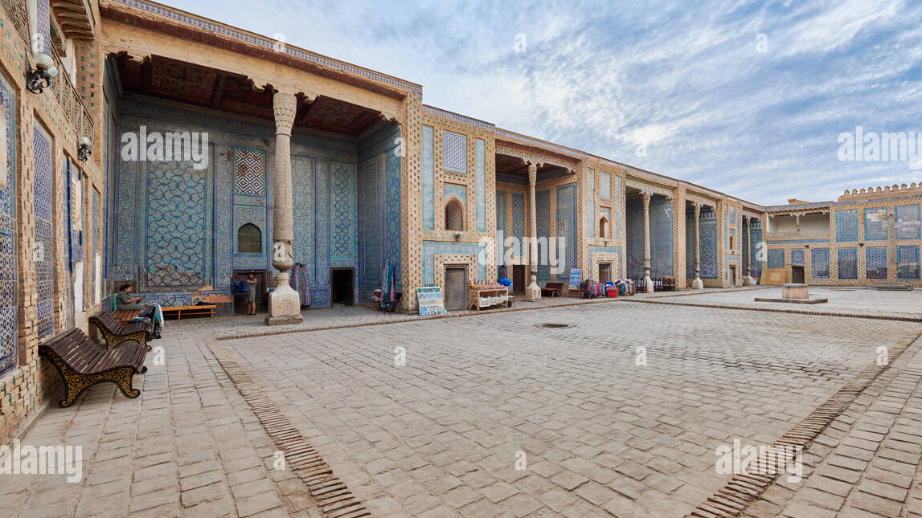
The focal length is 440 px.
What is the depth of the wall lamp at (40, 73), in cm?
427.7
